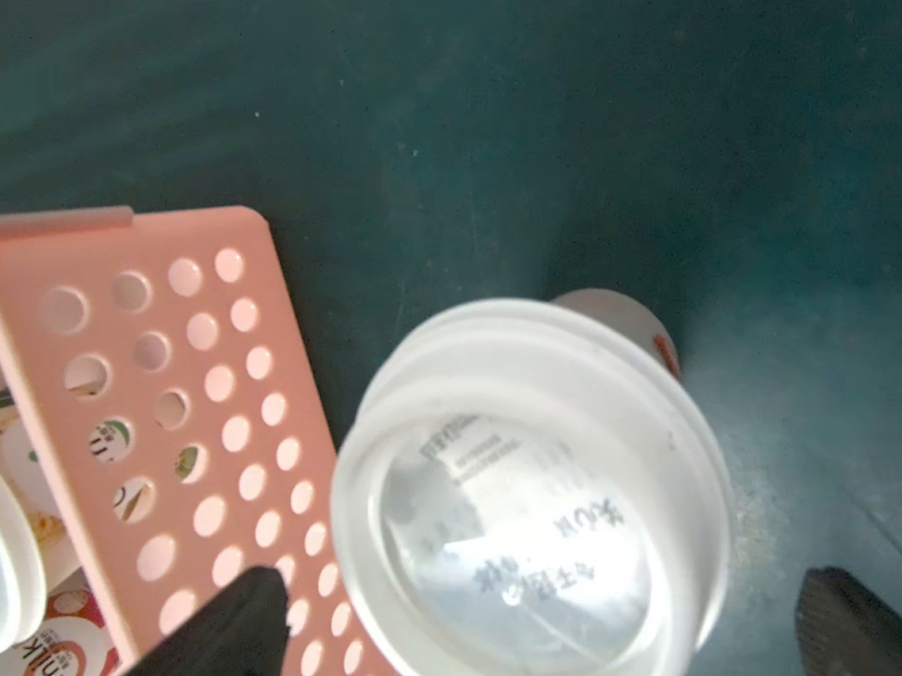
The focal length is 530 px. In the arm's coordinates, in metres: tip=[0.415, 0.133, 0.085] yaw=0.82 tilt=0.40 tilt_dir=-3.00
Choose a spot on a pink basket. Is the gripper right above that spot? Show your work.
Pink basket: at (143, 304)
Going straight down, the gripper lands at: (530, 604)
Gap right in the picture: about -0.105 m
Gap up in the picture: about 0.041 m
Picture right, in the arm's axes = (cos(yaw), sin(yaw)) = (cos(0.82), sin(0.82)) = (0.682, 0.731)
Picture up, in the arm's axes = (-sin(yaw), cos(yaw)) = (-0.731, 0.682)
Move = gap right * picture right + gap up * picture up = -0.105 * (0.682, 0.731) + 0.041 * (-0.731, 0.682) = (-0.102, -0.049) m
Goal = tip + move = (0.415, 0.133) + (-0.102, -0.049) = (0.313, 0.084) m
Distance to move = sqrt((-0.102)^2 + (-0.049)^2) = 0.113 m
Lined up (within 0.02 m)? 0.113 >= 0.02, so no
